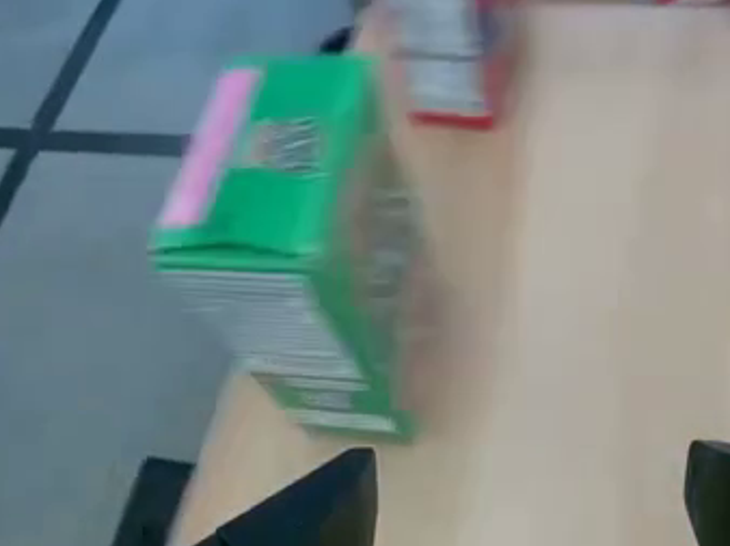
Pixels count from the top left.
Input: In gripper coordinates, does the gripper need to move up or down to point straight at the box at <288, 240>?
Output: Move the gripper up.
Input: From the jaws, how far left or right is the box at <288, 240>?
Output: It's 0.052 metres left.
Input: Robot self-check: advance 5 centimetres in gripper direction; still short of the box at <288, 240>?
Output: Yes.
